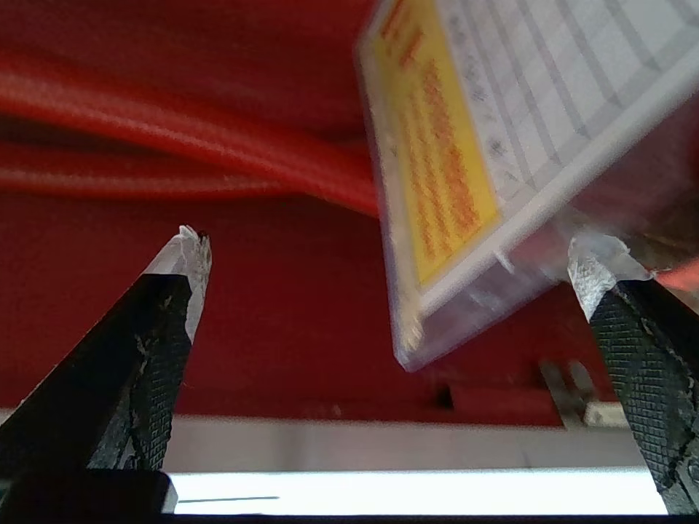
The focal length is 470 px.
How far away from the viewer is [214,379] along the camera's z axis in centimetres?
20.9

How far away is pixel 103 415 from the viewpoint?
2.58 inches

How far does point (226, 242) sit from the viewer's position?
247 millimetres

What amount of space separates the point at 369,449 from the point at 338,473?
0.018 meters

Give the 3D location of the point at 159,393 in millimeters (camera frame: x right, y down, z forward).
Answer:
(-34, 23, 83)

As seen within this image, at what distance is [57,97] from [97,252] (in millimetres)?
82

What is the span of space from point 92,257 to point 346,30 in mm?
154

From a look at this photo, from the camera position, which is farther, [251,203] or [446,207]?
[251,203]

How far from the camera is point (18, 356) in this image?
0.597 feet

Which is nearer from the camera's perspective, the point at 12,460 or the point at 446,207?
the point at 12,460

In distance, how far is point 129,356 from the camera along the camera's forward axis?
2.98 inches

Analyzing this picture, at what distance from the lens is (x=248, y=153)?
175 mm

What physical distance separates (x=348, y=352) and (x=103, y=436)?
185mm

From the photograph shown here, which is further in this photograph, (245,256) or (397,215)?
(245,256)

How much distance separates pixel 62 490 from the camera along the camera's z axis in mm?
56

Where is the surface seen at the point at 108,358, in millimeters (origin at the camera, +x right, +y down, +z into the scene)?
(-38, 15, 75)

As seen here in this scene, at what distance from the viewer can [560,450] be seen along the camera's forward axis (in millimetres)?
244

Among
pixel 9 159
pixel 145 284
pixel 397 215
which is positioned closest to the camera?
pixel 145 284

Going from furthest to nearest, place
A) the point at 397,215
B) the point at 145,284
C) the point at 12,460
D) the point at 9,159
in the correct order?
the point at 9,159, the point at 397,215, the point at 145,284, the point at 12,460

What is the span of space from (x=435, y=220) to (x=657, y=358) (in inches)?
2.42

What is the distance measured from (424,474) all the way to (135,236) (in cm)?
17.4

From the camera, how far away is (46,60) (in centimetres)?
15.7

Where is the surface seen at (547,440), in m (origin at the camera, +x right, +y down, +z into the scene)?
(0.105, 0.094, 0.245)
